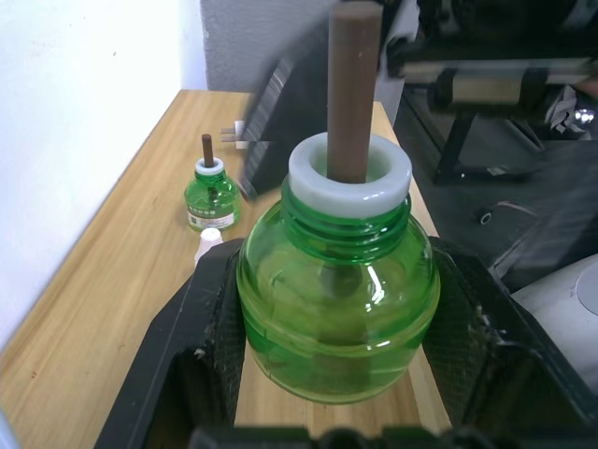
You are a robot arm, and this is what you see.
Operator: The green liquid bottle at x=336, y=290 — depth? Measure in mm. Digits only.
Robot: 67
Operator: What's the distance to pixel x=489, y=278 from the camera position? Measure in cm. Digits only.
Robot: 7.0
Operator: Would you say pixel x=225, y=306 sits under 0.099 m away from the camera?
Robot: yes
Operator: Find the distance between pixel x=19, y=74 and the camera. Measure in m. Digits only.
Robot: 0.218
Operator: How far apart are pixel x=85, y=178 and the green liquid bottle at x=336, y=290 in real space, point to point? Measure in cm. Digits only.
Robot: 29.6
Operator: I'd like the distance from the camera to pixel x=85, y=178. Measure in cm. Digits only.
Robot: 29.7
